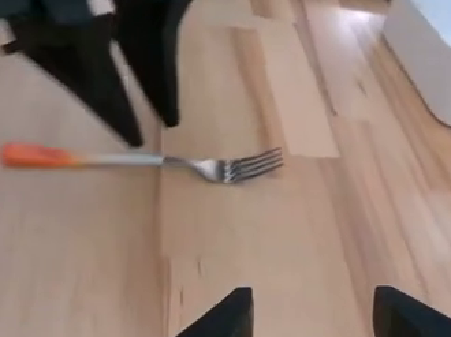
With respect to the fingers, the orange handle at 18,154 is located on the left.
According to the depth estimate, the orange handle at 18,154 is 27 cm from the camera.
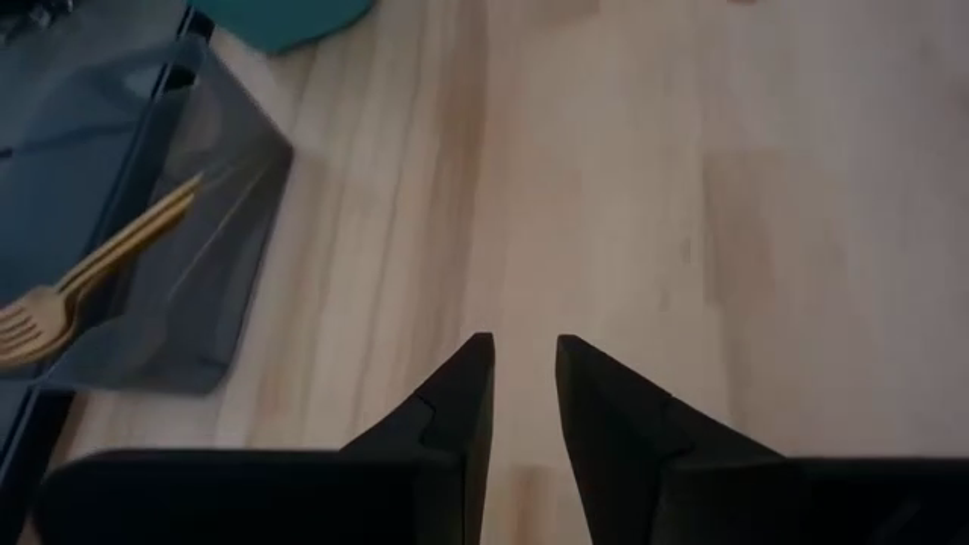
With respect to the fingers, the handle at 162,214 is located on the left.
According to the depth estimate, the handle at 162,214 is 30 cm from the camera.
